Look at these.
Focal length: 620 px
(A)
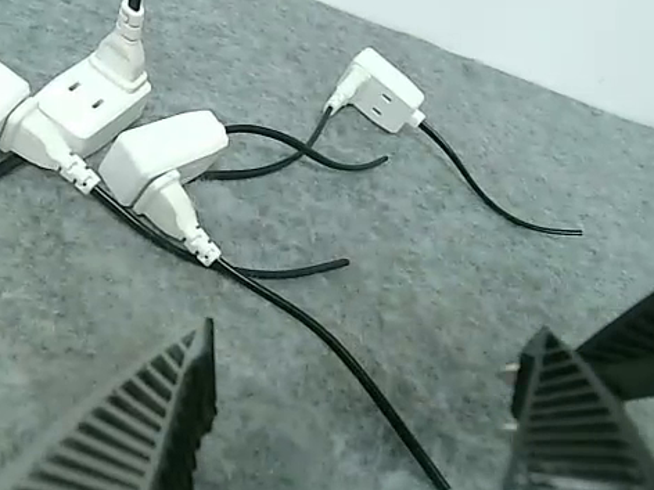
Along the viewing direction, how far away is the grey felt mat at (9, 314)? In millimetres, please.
201
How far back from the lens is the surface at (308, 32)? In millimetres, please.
429
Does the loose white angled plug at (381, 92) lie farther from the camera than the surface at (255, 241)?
Yes
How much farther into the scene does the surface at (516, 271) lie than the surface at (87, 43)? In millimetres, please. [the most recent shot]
72
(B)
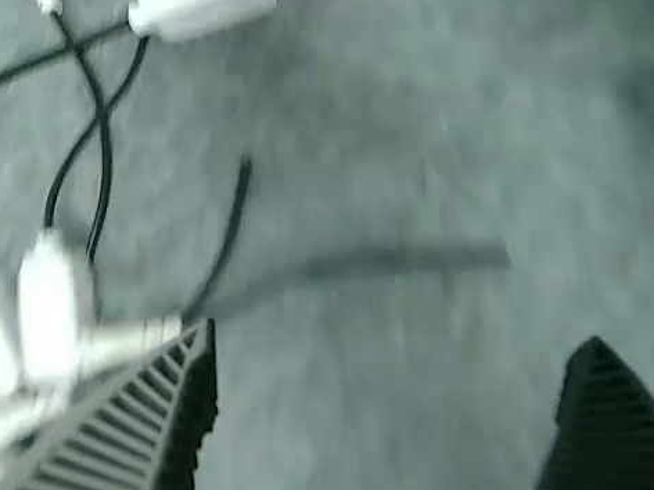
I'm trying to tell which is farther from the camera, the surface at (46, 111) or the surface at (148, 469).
surface at (46, 111)
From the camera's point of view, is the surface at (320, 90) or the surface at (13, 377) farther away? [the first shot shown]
surface at (320, 90)
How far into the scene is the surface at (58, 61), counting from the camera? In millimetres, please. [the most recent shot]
265
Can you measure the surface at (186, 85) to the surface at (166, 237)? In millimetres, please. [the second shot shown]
65
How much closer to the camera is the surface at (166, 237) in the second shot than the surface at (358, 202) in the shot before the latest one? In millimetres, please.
81
